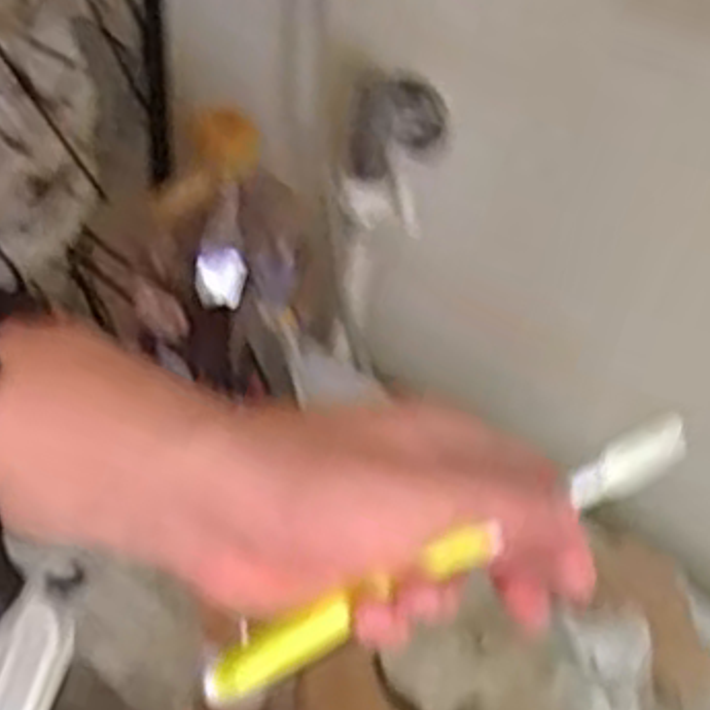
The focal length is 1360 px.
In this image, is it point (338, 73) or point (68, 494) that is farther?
point (338, 73)

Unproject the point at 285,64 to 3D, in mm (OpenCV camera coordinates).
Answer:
(-42, -175, 846)

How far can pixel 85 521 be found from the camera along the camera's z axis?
41.0cm

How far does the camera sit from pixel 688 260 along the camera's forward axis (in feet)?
2.52

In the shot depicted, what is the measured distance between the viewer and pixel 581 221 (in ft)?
2.58

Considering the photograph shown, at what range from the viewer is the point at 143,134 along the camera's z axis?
89.2 cm

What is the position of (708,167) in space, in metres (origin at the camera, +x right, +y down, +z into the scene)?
(0.187, -0.098, 0.728)

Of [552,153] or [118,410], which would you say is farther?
[552,153]

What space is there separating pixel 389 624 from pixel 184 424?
11.9 centimetres

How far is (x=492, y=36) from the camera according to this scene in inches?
29.90

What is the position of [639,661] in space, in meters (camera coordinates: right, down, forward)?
(0.144, 0.155, 0.675)

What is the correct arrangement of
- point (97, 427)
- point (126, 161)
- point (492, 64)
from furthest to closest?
point (126, 161) → point (492, 64) → point (97, 427)

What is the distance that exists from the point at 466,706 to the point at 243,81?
42.5 cm

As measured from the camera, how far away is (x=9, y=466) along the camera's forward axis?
40.9 centimetres

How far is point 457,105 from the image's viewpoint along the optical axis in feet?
2.60

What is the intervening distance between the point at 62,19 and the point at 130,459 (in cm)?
65.5

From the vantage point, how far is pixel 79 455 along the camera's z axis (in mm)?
393

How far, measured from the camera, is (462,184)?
81.1cm

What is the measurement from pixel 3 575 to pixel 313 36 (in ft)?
1.63

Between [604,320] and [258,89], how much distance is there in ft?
0.84

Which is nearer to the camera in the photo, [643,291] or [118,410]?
[118,410]

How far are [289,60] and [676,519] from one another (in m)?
0.38

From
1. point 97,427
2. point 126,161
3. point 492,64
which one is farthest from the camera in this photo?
point 126,161
